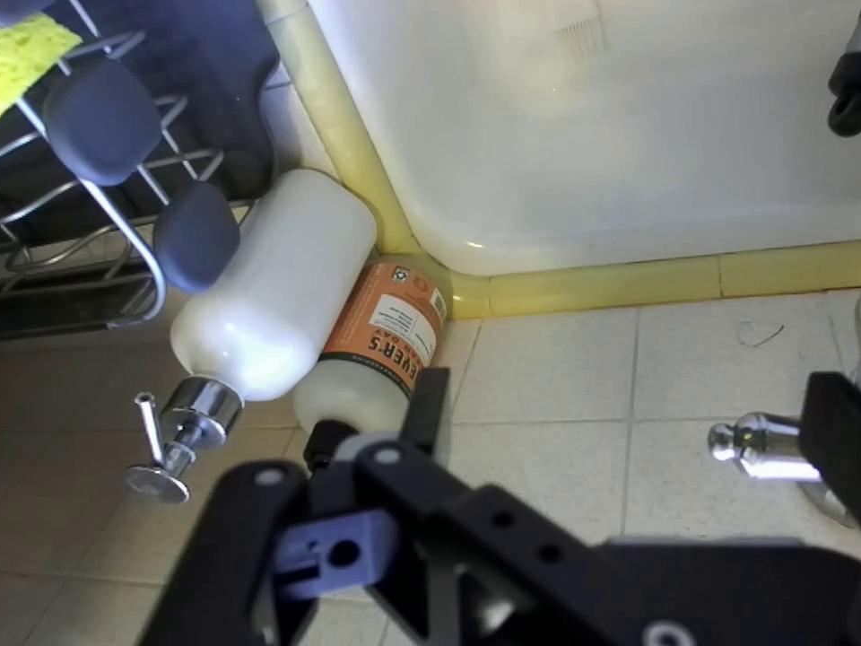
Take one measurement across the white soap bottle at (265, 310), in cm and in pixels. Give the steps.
Actual size ≈ 19.8 cm
Opposite edges: (139, 490), (349, 193)
Size in the image = √((349 − 139)² + (490 − 193)²) = 364 px
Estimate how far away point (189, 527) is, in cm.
39.5
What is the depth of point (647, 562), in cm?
8.9
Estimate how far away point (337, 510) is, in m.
0.111
